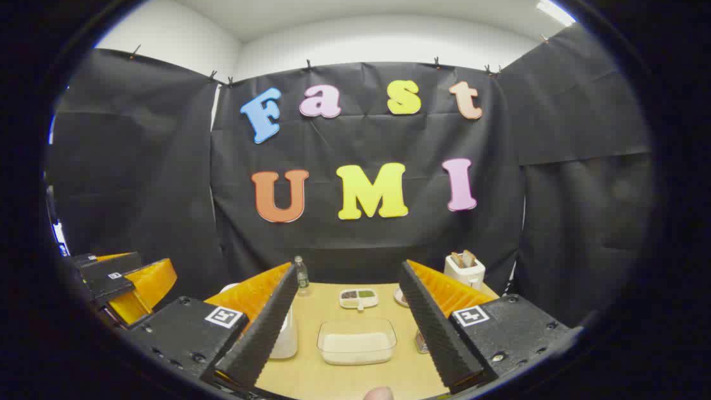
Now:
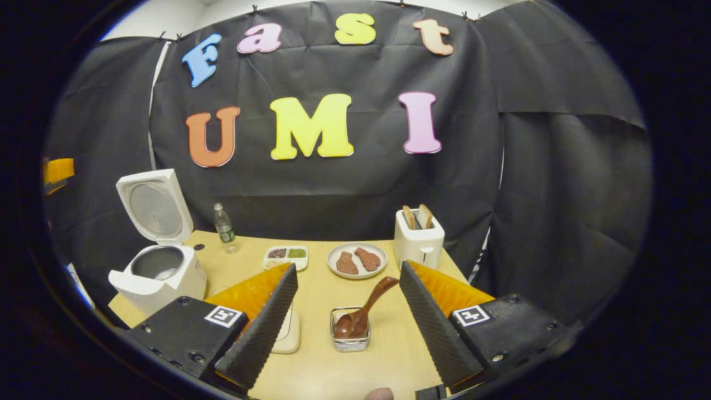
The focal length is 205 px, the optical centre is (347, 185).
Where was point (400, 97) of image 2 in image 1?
[443, 164]
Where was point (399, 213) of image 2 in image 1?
[448, 258]
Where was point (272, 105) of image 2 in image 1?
[338, 171]
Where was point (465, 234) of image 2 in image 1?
[496, 268]
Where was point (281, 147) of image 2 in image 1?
[348, 209]
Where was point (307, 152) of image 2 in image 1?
[370, 213]
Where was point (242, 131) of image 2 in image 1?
[311, 192]
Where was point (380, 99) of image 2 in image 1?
[428, 166]
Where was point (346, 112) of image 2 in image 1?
[402, 179]
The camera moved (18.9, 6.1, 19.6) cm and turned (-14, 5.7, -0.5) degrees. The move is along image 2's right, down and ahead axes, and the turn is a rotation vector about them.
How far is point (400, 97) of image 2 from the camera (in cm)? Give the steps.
Match in image 1: (443, 164)
Lens distortion: too large to triangulate
Depth by eye ≈ 81.4 cm
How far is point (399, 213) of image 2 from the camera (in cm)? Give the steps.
Match in image 1: (448, 258)
Lens distortion: too large to triangulate
Depth by eye ≈ 68.1 cm
